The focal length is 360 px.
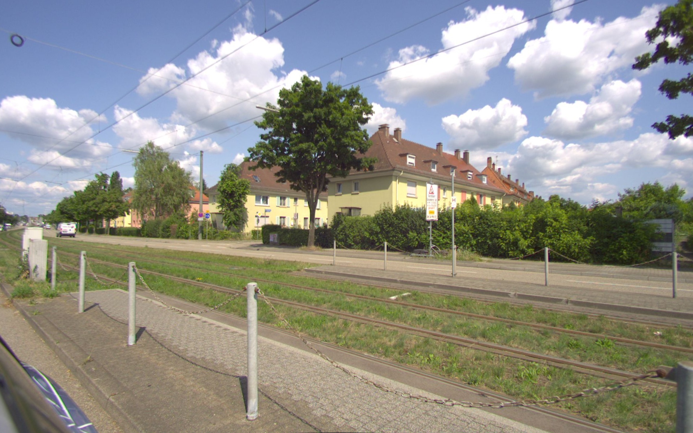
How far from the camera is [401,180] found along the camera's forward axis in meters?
31.9

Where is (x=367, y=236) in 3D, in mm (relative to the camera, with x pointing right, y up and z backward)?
(1850, -1467, -25599)

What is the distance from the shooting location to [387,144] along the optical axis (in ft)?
116

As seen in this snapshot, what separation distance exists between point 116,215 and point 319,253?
67586 mm

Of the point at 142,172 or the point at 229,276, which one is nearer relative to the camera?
the point at 229,276

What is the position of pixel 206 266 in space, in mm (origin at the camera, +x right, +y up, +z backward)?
(-5714, -2105, -15241)

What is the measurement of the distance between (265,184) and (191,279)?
40363 mm

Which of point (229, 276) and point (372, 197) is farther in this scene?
point (372, 197)

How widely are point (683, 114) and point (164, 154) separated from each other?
216 feet

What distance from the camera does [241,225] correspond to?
44259 mm

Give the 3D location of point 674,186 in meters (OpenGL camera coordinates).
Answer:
(38.17, 3.25, -41.18)

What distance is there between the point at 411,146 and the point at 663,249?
26494 millimetres

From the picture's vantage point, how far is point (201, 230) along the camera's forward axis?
4370 centimetres

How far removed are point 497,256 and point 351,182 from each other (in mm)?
17139

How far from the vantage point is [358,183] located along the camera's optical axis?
33.5m

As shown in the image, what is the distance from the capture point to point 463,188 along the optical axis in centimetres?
4013

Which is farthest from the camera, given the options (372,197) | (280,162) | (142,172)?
(142,172)

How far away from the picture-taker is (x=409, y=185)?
33042 millimetres

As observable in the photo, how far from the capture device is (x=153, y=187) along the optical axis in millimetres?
56570

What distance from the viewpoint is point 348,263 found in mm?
18644

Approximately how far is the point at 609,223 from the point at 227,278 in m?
16.8

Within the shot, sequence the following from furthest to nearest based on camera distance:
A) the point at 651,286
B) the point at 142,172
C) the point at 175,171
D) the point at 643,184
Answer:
the point at 175,171 > the point at 142,172 > the point at 643,184 > the point at 651,286

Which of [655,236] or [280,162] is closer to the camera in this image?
[655,236]
